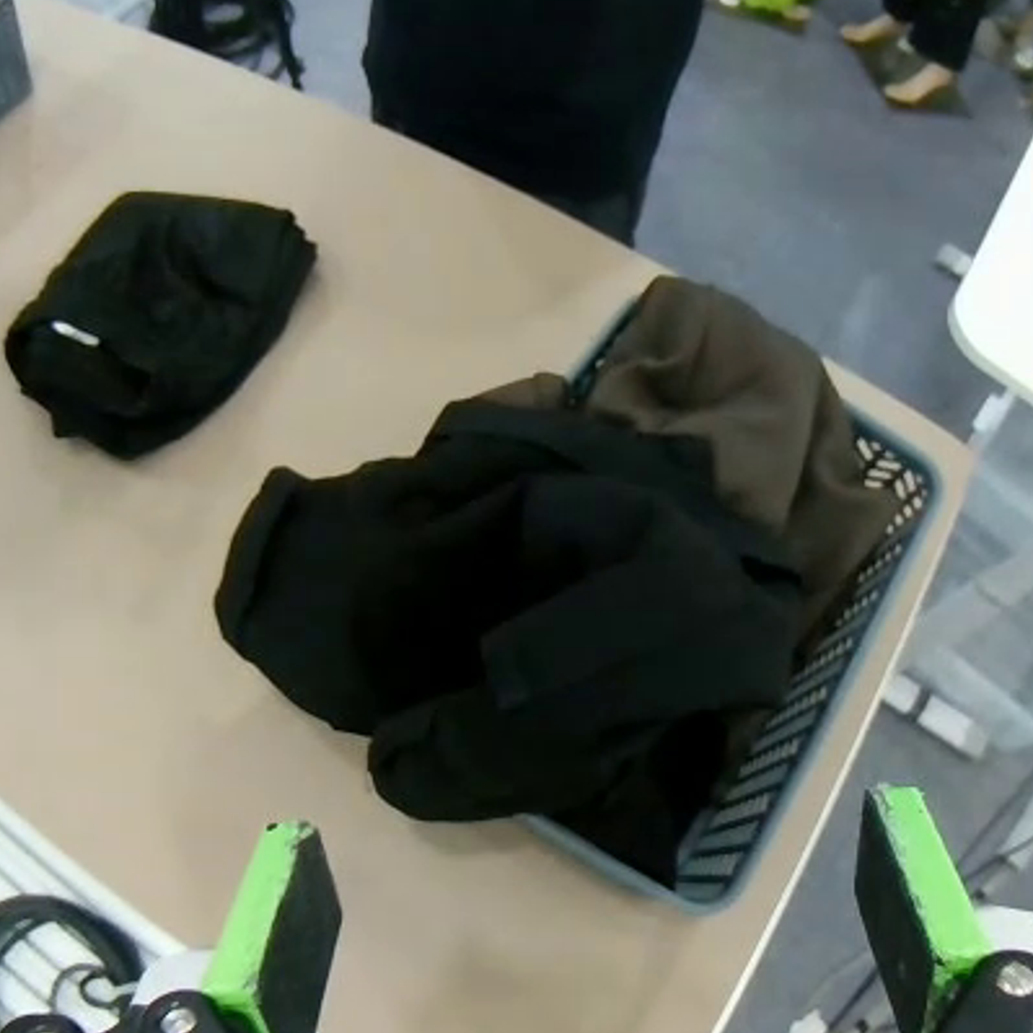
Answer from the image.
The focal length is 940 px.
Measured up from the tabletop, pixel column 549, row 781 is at twenty-one centimetres.
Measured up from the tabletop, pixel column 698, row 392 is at fifteen centimetres.
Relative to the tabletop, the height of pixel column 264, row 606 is thirteen centimetres.
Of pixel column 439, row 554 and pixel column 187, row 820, pixel column 439, row 554 is higher.
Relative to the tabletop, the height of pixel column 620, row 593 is twenty-five centimetres.
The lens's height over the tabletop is fifty-seven centimetres.
